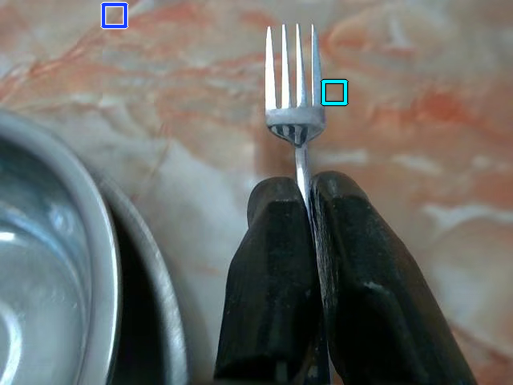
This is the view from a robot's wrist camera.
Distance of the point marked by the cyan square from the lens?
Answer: About 7.0 inches
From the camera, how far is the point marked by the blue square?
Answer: About 8.5 inches
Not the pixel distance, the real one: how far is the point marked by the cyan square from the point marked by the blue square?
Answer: About 6.2 inches
